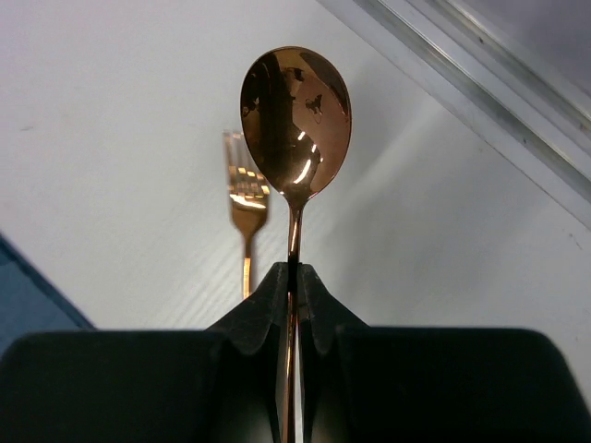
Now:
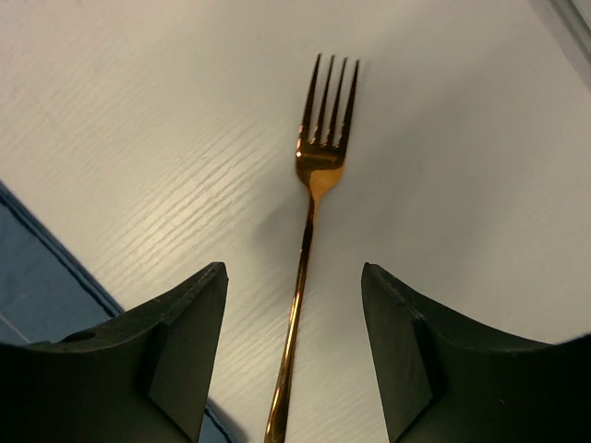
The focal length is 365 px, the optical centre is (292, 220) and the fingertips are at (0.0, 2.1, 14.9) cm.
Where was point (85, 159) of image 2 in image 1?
[82, 233]
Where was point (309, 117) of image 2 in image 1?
[234, 178]
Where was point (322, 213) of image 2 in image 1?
[256, 247]
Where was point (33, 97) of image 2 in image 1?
[43, 193]
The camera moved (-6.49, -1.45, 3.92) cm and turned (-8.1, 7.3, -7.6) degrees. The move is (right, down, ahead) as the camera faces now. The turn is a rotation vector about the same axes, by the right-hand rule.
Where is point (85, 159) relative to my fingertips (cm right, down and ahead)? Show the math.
In image 1: (82, 233)
Lens distortion: small
Without the rotation = (82, 233) rotated by (8.1, -7.3, 7.6) degrees = (16, 146)
Disparity in x = 16 - 85 = -69 px
Pixels from centre = 16 - 292 = -276 px
Depth = (focal length · move right - pixels from centre · move ahead) / disparity = (365 · (-6.49) - (-276) · 3.92) / (-69) = (-2368.85 - (-1081.92)) / (-69) = -1286.93 / (-69) = 18.7 cm
Right of the camera = (x - centre x) · depth / focal length = (85 - 292) · 18.7 / 365 = -10.6 cm
Down from the camera = (y - centre y) · depth / focal length = (159 - 220) · 18.7 / 365 = -3.1 cm
From the fingertips = (right, down, depth) - fingertips = (-10.6, -3.1, 18.7) - (0.0, 2.1, 14.9) = (-10.6, -5.2, 3.8) cm
Would the fingertips close on that exact spot? no
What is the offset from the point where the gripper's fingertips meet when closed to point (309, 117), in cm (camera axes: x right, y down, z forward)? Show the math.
In image 1: (234, 178)
Lens distortion: small
Without the rotation = (234, 178) rotated by (8.1, -7.3, 7.6) degrees = (193, 112)
Disparity in x = 193 - 309 = -116 px
Pixels from centre = 193 - 292 = -99 px
Depth = (focal length · move right - pixels from centre · move ahead) / disparity = (365 · (-6.49) - (-99) · 3.92) / (-116) = (-2368.85 - (-388.08)) / (-116) = -1980.77 / (-116) = 17.1 cm
Right of the camera = (x - centre x) · depth / focal length = (309 - 292) · 17.1 / 365 = 0.8 cm
Down from the camera = (y - centre y) · depth / focal length = (117 - 220) · 17.1 / 365 = -4.8 cm
From the fingertips = (right, down, depth) - fingertips = (0.8, -4.8, 17.1) - (0.0, 2.1, 14.9) = (0.8, -6.9, 2.2) cm
Would the fingertips close on that exact spot? no
